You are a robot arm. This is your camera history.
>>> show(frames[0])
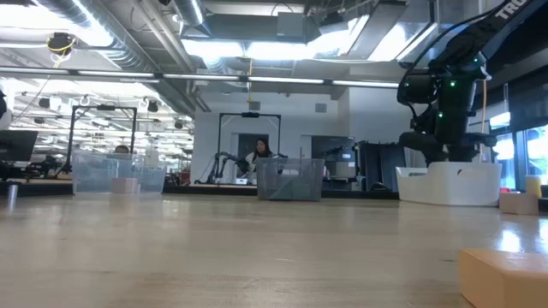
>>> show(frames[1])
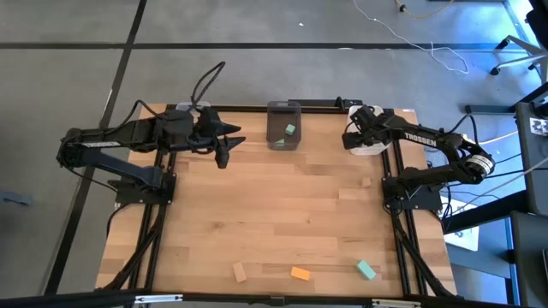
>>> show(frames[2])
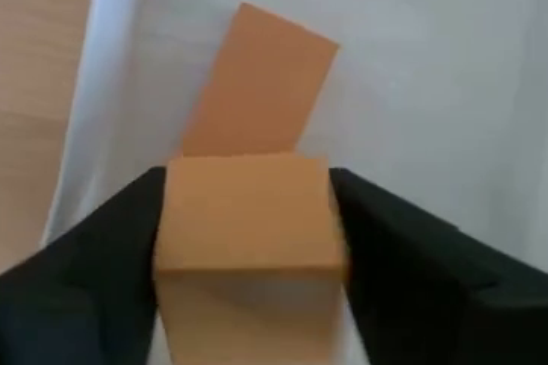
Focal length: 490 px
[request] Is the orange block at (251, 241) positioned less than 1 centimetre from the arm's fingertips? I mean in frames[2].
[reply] no
